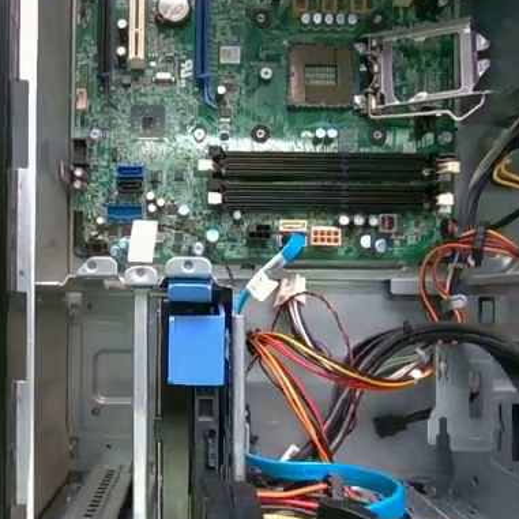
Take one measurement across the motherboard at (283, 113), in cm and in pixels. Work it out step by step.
True size ≈ 24.1 cm
Opposite edges: (72, 113), (451, 113)
Size in pixels = 451 - 72 = 379 px
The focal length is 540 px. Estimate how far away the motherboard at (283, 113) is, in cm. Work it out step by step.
Distance = focal length * true size / size in pixels = 540 * 24.1 / 379 = 34.3 cm
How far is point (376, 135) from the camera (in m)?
0.343
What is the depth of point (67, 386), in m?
0.354
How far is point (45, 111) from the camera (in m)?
0.290
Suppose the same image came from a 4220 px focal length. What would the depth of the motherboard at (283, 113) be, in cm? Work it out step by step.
Distance = focal length * true size / size in pixels = 4220 * 24.1 / 379 = 268.3 cm
